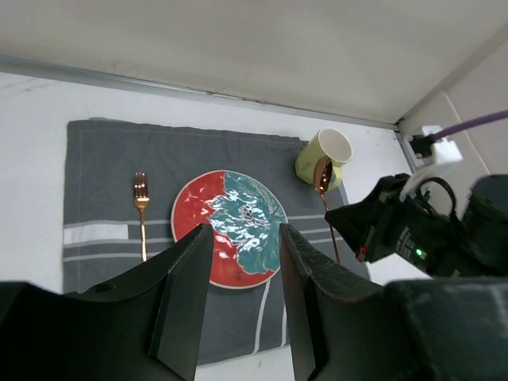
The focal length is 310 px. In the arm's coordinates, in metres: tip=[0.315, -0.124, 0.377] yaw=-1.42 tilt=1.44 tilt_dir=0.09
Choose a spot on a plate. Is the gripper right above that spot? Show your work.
Plate: pixel (228, 200)
Where the gripper would land: (149, 327)
Offset right in the image ≈ 0.102 m
Offset up in the image ≈ 0.220 m
Image right, in the arm's axes = (cos(yaw), sin(yaw)) = (cos(-1.42), sin(-1.42)) = (0.150, -0.989)
Image up, in the arm's axes = (-sin(yaw), cos(yaw)) = (0.989, 0.150)
Move = offset right * image right + offset up * image up = 0.102 * (0.150, -0.989) + 0.220 * (0.989, 0.150) = (0.233, -0.068) m
Target = tip + move = (0.315, -0.124) + (0.233, -0.068) = (0.548, -0.192) m
Distance to move = sqrt(0.233^2 + (-0.068)^2) = 0.243 m
Lined up (within 0.02 m)? 0.243 >= 0.02, so no
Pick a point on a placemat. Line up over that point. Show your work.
Placemat: pixel (244, 323)
Where the gripper would land: (149, 327)
Offset right in the image ≈ 0.142 m
Offset up in the image ≈ 0.014 m
Image right, in the arm's axes = (cos(yaw), sin(yaw)) = (cos(-1.42), sin(-1.42)) = (0.150, -0.989)
Image up, in the arm's axes = (-sin(yaw), cos(yaw)) = (0.989, 0.150)
Move = offset right * image right + offset up * image up = 0.142 * (0.150, -0.989) + 0.014 * (0.989, 0.150) = (0.035, -0.138) m
Target = tip + move = (0.315, -0.124) + (0.035, -0.138) = (0.350, -0.262) m
Distance to move = sqrt(0.035^2 + (-0.138)^2) = 0.142 m
Lined up before the move (within 0.02 m)? 0.142 >= 0.02, so no
